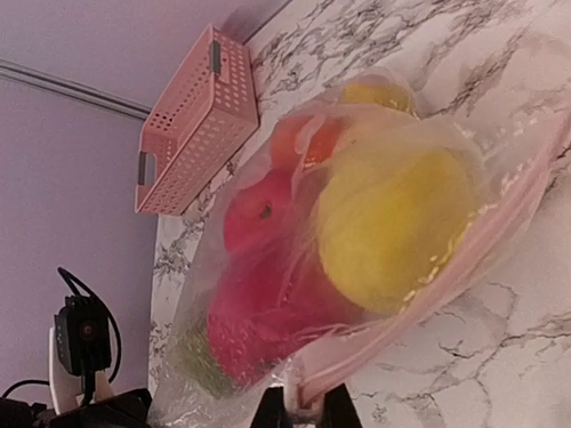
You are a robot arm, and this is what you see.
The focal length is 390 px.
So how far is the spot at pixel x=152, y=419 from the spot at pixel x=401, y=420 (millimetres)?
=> 188 mm.
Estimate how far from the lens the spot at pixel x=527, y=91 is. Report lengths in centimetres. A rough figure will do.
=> 25 cm.
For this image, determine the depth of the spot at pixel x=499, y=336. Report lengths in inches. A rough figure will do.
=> 9 in.
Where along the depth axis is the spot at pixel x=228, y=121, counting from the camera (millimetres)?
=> 516 mm.
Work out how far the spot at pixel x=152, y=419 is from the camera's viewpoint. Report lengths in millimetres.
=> 223 mm.
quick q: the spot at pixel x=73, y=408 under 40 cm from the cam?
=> Yes.
